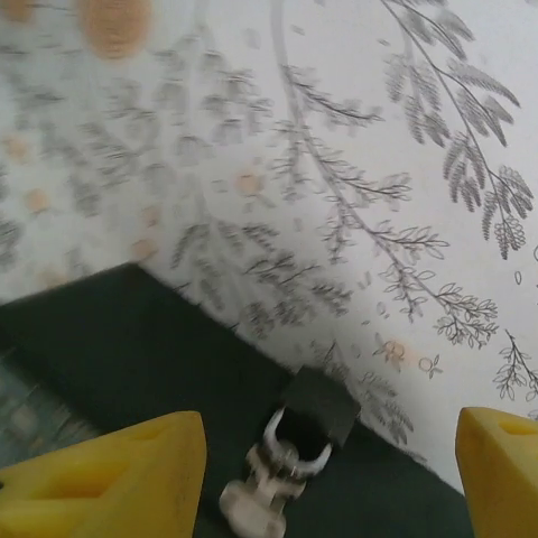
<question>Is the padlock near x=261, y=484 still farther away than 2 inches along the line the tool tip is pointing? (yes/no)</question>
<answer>no</answer>
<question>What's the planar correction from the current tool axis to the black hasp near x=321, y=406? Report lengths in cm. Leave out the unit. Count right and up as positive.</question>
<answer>-0.2, -5.3</answer>
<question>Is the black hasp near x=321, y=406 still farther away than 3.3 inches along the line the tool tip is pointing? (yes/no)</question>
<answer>no</answer>
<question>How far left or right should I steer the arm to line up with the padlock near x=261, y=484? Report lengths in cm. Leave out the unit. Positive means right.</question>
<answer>-2.2</answer>
